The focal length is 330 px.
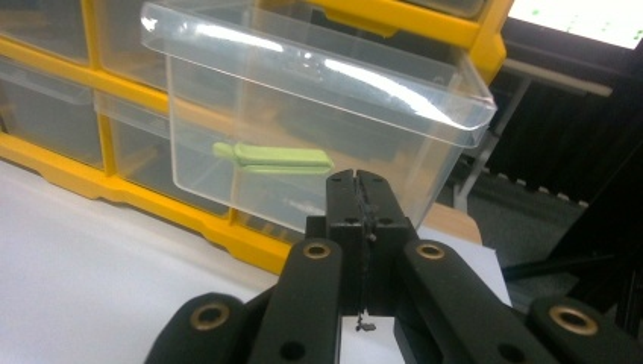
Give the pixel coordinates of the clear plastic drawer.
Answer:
[304, 120]

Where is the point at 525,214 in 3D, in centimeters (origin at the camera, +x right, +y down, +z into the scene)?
(112.1, 18.2, 179.7)

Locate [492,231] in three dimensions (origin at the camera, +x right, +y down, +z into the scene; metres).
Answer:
(0.824, 0.240, 1.581)

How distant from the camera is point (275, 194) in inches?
5.91

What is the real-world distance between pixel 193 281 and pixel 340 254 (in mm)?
219

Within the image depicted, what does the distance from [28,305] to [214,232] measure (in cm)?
12.4

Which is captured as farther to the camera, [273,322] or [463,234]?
[463,234]

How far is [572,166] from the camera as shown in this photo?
187.6 centimetres

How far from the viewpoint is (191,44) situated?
110mm

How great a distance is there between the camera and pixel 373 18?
17.3 centimetres

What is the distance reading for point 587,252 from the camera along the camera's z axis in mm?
1103

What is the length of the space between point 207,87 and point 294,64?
43mm

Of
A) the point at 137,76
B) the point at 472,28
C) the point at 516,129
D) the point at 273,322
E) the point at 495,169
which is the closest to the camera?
the point at 273,322

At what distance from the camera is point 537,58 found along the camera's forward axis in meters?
0.98

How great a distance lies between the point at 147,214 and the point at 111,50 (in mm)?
141

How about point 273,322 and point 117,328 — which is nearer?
point 273,322

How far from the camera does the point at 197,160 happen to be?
0.489 feet

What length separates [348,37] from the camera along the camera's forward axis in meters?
0.18
